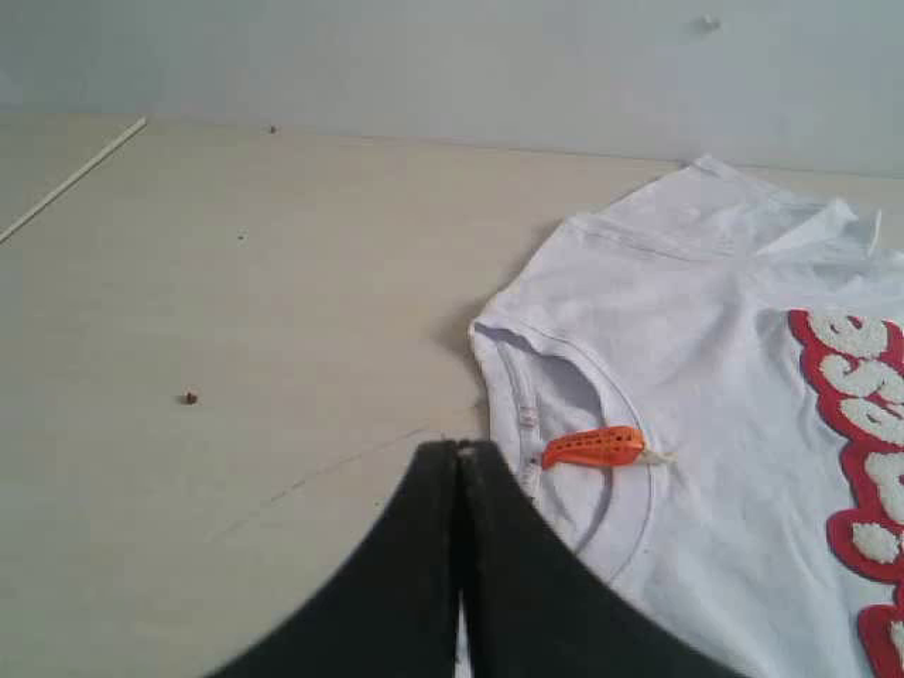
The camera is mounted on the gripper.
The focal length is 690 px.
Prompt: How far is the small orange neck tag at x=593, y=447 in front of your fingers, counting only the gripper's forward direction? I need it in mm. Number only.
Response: 191

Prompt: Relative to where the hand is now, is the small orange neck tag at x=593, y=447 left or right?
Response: right

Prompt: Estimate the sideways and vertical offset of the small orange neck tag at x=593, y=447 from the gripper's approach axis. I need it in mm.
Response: right 68, then down 109

